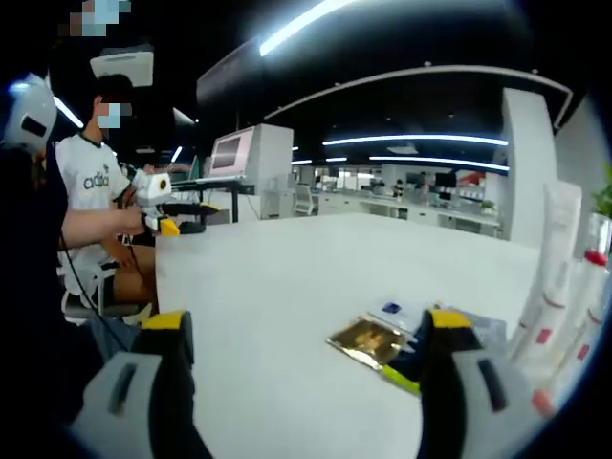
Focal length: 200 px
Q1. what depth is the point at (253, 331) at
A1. 0.186m

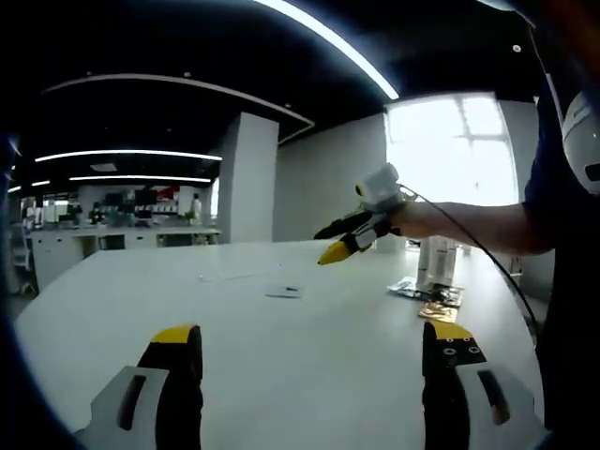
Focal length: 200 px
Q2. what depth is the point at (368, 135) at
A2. 2.498m

